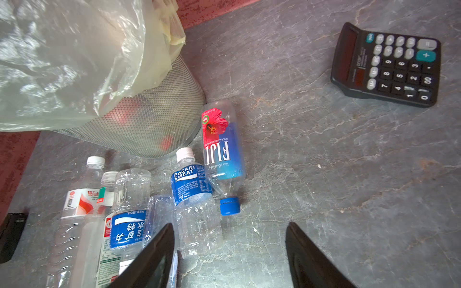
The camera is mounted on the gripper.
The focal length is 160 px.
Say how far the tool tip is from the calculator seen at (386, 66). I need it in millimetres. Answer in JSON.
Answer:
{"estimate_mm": 340}
